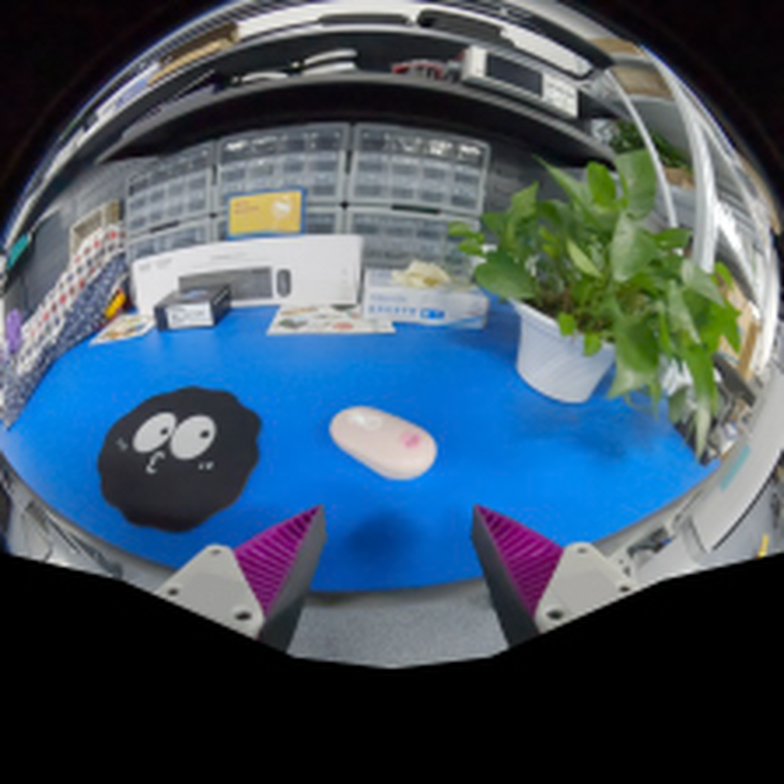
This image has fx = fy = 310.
### Relative to where the small pale oval mouse is in the frame, is the green potted plant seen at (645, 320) up or down?
Up.

### Is the small pale oval mouse wider than 2 centimeters across?
Yes.

### Using the green potted plant as the anchor, say whether the small pale oval mouse is right or left of it in the image.
Left.

